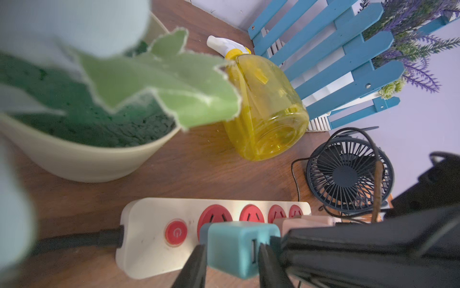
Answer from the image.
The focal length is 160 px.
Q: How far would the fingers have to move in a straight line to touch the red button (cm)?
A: That's about 4.9 cm.
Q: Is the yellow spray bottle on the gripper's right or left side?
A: I'd say right.
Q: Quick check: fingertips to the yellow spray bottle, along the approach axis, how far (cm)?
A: 10.7 cm or so.
